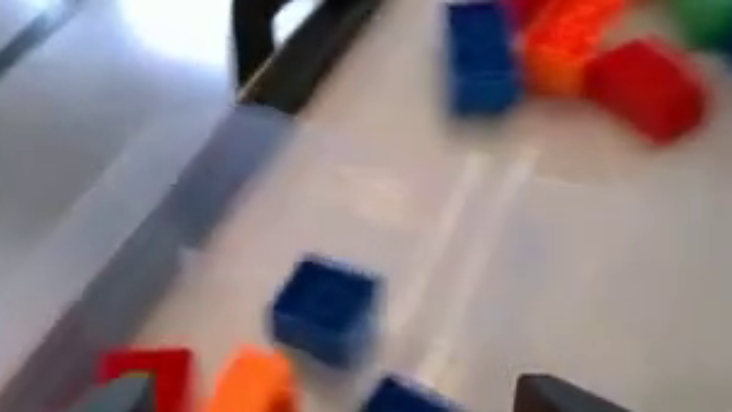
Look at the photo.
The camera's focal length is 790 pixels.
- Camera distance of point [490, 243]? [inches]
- As far as I can tell, point [490, 243] is 13.3 inches from the camera.
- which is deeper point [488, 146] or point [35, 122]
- Of point [488, 146] and point [35, 122], the one sitting further away is point [35, 122].
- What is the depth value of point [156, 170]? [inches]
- Seen from the camera, point [156, 170] lies at a depth of 10.9 inches.
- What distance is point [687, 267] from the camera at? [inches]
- The camera sees point [687, 267] at a depth of 13.0 inches.
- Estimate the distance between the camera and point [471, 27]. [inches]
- The distance between the camera and point [471, 27] comes out to 15.8 inches.
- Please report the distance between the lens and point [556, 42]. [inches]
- From the viewpoint of this photo, point [556, 42] is 15.4 inches away.
